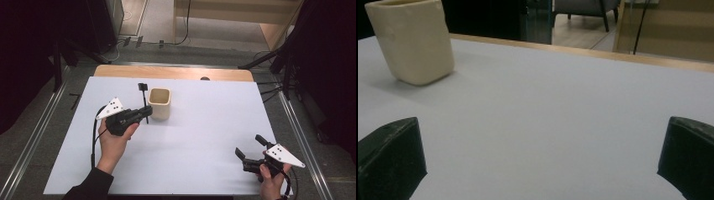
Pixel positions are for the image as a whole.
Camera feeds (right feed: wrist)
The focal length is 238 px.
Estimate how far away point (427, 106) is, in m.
0.30
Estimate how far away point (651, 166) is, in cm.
19.9
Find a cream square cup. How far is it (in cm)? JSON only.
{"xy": [413, 38], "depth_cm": 31.1}
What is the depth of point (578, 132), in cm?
24.3
